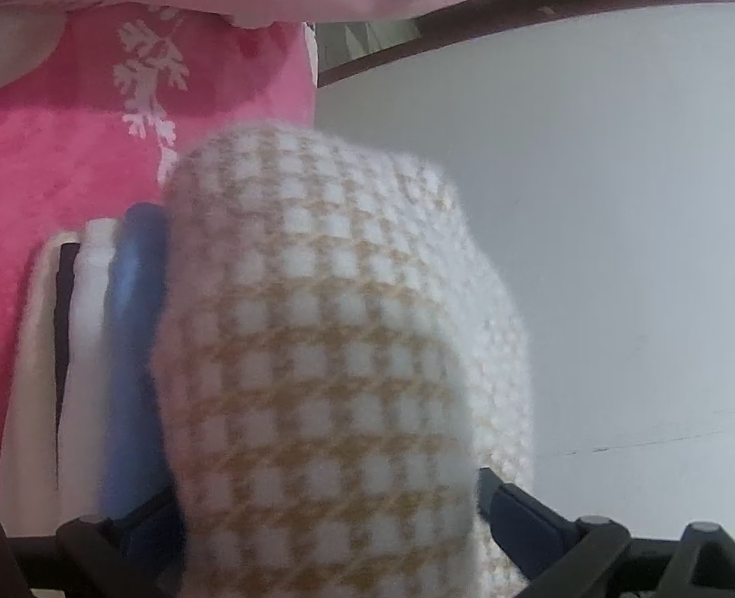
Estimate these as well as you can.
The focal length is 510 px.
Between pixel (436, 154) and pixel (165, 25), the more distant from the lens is pixel (436, 154).
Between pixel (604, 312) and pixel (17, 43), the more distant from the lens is pixel (604, 312).
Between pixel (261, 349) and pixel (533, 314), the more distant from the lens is pixel (533, 314).
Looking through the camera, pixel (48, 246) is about 7 inches away.
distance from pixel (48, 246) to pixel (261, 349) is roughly 6 inches
